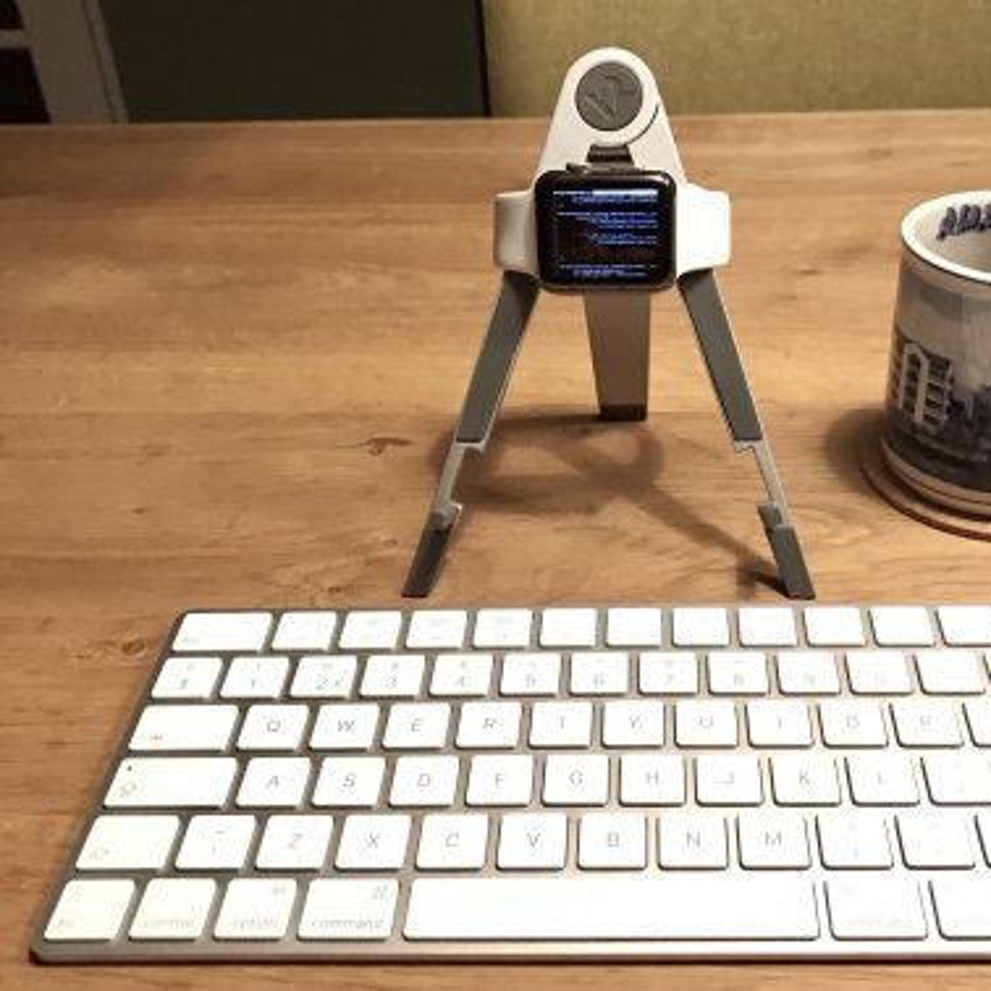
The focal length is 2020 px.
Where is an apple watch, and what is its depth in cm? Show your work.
Pixel: (604, 229)
Edge pixels: (536, 224), (675, 234)
Span in pixels = sqrt((675 - 536)^2 + (234 - 224)^2) = 139 px
Physical span: about 3.9 cm
Distance = focal length * physical span / span in pixels = 2020 * 3.9 / 139 = 56.7 cm
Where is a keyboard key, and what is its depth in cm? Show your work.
Pixel: (614, 905)
Edge pixels: (410, 911), (814, 905)
Span in pixels = sqrt((814 - 410)^2 + (911 - 905)^2) = 404 px
Physical span: about 9.8 cm
Distance = focal length * physical span / span in pixels = 2020 * 9.8 / 404 = 49.0 cm
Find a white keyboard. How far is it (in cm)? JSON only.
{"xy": [661, 795], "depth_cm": 51.1}
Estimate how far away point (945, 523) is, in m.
0.610
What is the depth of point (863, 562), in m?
0.599
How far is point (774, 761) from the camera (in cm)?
51.9
